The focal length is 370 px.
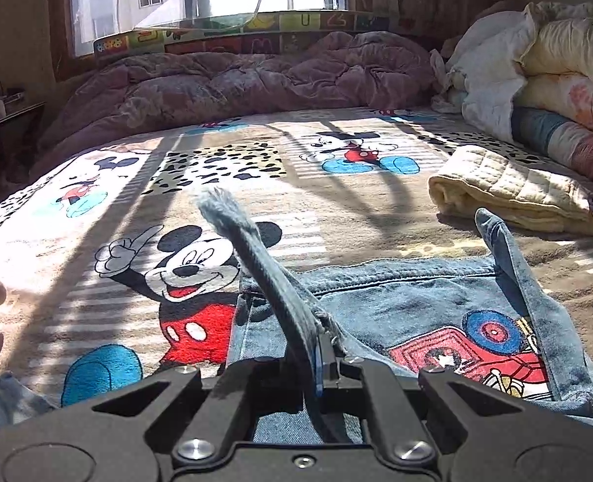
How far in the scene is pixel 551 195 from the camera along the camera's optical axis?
0.43 meters

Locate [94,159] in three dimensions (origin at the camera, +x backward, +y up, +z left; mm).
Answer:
(-894, 232, 562)

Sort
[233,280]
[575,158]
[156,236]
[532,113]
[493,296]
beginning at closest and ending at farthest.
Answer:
[493,296]
[233,280]
[156,236]
[575,158]
[532,113]

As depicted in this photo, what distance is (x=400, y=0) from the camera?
4.585ft

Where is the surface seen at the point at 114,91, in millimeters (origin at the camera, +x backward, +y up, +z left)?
(-1226, 592, 712)

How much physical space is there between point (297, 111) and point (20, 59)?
141.5 centimetres

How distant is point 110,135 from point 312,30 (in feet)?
3.16

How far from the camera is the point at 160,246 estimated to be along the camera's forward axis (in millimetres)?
441

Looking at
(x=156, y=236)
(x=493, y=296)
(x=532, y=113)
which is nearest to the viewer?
(x=493, y=296)

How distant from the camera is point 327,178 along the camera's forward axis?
607mm

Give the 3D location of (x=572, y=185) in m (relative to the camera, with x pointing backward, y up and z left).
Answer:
(-0.441, 0.091, -0.421)

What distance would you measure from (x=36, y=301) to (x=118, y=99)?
1.12 meters

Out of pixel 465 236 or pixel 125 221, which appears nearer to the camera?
pixel 465 236

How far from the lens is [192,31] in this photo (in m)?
1.35

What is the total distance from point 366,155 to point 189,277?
0.49m

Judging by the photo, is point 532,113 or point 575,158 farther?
point 532,113

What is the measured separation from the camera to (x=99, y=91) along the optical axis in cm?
123.2

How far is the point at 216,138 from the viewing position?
95.0 cm

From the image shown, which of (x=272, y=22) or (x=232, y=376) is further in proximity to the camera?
(x=272, y=22)

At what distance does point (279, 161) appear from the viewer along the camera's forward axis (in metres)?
0.71

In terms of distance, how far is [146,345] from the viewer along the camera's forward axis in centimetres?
28.3

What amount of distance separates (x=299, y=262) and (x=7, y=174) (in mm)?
1601

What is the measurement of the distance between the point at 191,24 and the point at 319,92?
66.6 centimetres
